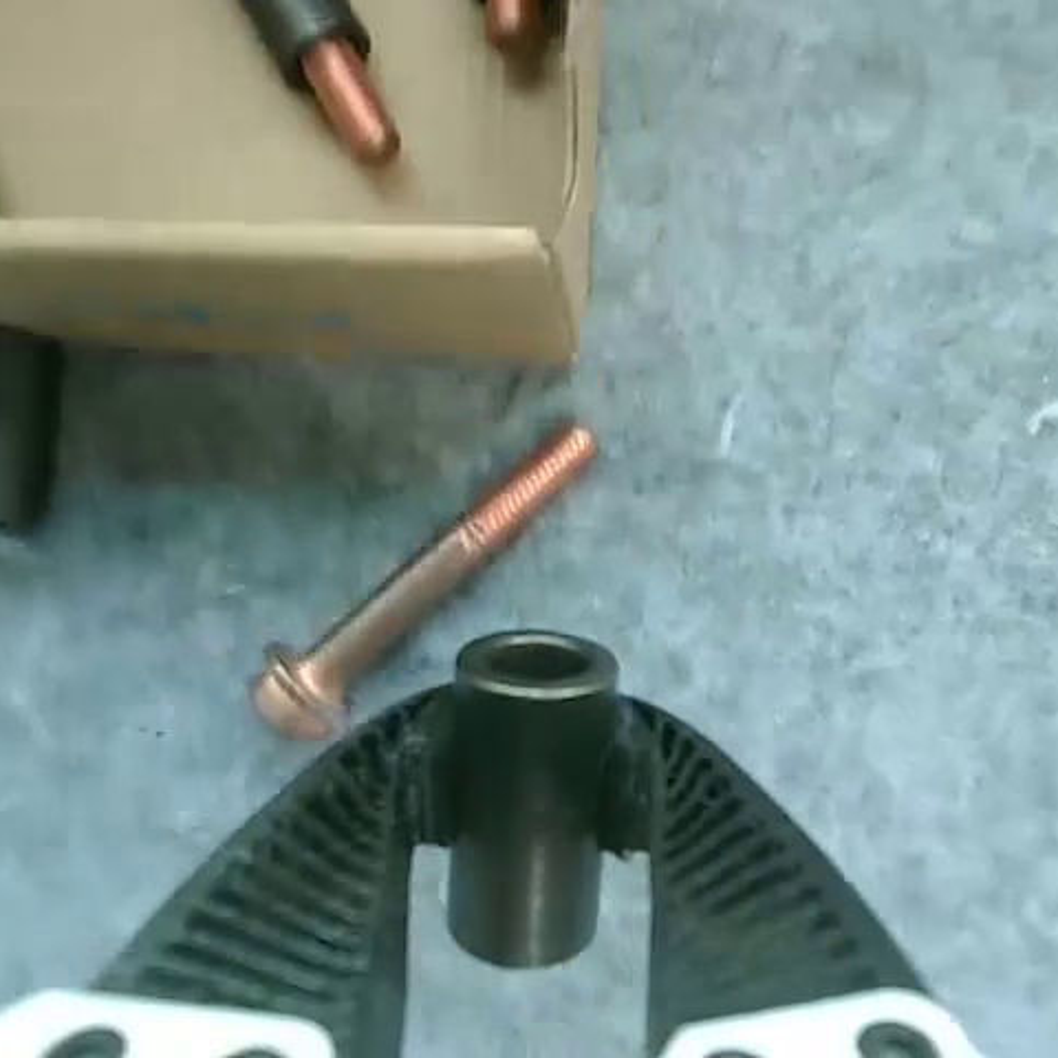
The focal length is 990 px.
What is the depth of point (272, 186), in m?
0.192
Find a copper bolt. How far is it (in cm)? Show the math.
Position in the image: (333, 67)
Edges: (324, 116), (375, 90)
Size in pixels = √((375 - 324)² + (116 - 90)²) = 57 px
True size ≈ 1.1 cm
Distance from the camera = focal length × true size / size in pixels = 990 × 1.1 / 57 = 19.1 cm
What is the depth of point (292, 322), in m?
0.171
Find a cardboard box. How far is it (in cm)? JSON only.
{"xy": [153, 122], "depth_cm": 19.5}
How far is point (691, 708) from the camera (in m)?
0.179
